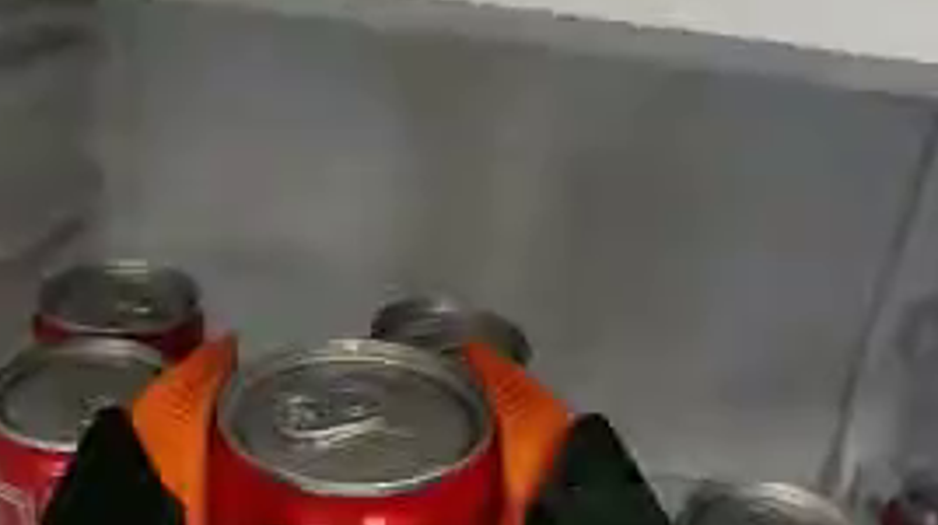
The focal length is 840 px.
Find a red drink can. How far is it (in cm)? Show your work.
Position in the image: (99, 299)
Opposite edges: (41, 293), (203, 316)
Apparent size = √((203 - 41)² + (316 - 293)²) = 164 px
Real size ≈ 5.4 cm
Distance = focal length · real size / apparent size = 840 · 5.4 / 164 = 27.7 cm
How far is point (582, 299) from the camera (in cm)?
39.1
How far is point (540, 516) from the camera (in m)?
0.137
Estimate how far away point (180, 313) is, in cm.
27.8
